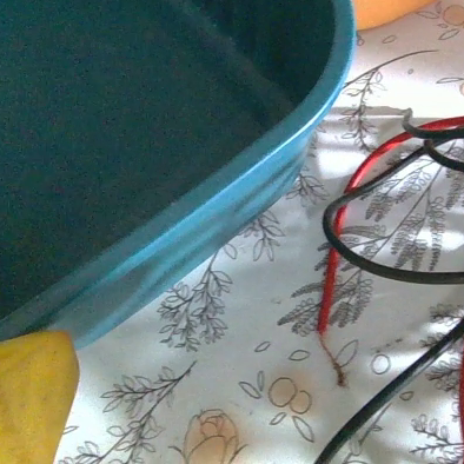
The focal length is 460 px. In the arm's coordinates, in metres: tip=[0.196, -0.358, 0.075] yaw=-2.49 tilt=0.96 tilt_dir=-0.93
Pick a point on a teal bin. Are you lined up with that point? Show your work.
Teal bin: at (118, 111)
Spot straight below the gripper: (292, 379)
Gap right in the picture ≈ -0.069 m
Gap up in the picture ≈ 0.101 m
Picture right, in the arm's axes = (cos(yaw), sin(yaw)) = (cos(-2.49), sin(-2.49)) = (-0.795, -0.606)
Picture up, in the arm's axes = (-sin(yaw), cos(yaw)) = (0.606, -0.795)
Move = gap right * picture right + gap up * picture up = -0.069 * (-0.795, -0.606) + 0.101 * (0.606, -0.795) = (0.116, -0.038) m
Goal = tip + move = (0.196, -0.358) + (0.116, -0.038) = (0.312, -0.396) m
Length of the move = sqrt(0.116^2 + (-0.038)^2) = 0.122 m
Lined up (within 0.02 m)? 0.122 >= 0.02, so no
